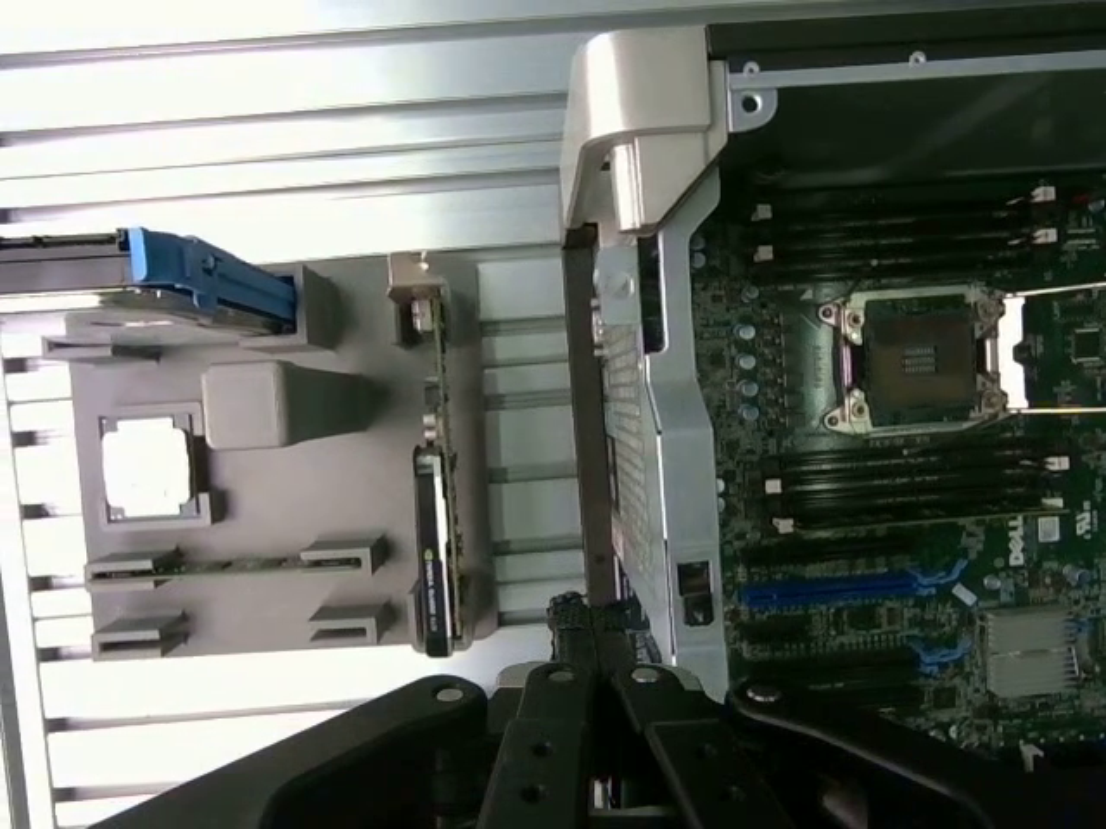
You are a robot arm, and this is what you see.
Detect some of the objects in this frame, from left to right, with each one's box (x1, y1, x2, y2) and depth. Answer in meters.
1. gray plastic block: [43, 339, 161, 366]; 0.323 m
2. gray parts tray: [71, 259, 496, 658]; 0.361 m
3. gray plastic block: [85, 549, 183, 592]; 0.343 m
4. gray plastic block: [92, 613, 187, 660]; 0.342 m
5. gray plastic block: [202, 361, 370, 451]; 0.222 m
6. gray plastic block: [238, 264, 342, 356]; 0.337 m
7. gray plastic block: [301, 535, 389, 573]; 0.346 m
8. gray plastic block: [309, 603, 394, 646]; 0.346 m
9. open metal computer case: [562, 3, 1106, 751]; 0.350 m
10. green computer motherboard: [691, 173, 1106, 763]; 0.352 m

